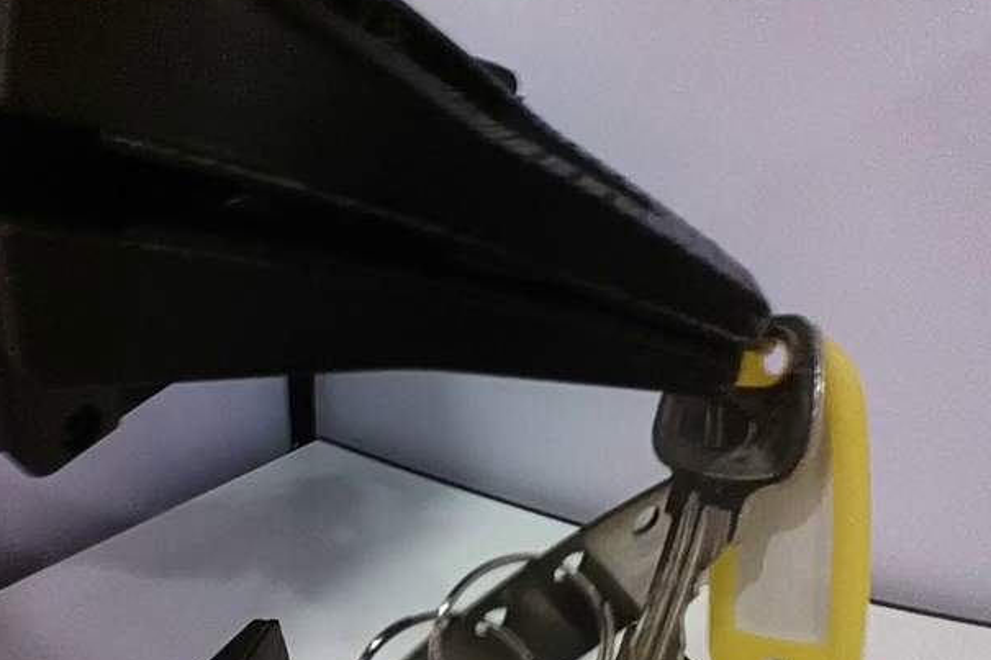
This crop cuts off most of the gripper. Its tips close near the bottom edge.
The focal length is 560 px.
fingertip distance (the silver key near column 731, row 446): 0.062 m
